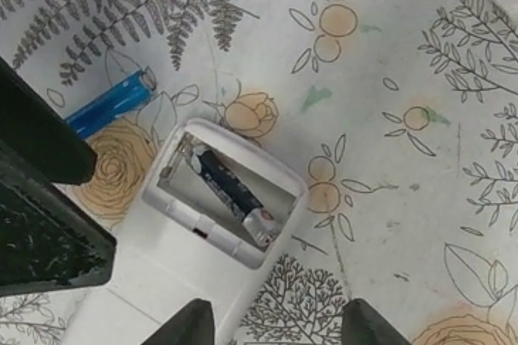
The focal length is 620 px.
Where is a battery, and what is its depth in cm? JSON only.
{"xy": [250, 213], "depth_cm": 20.0}
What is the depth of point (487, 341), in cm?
21.1
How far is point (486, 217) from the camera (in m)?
0.207
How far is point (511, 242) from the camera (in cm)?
20.6
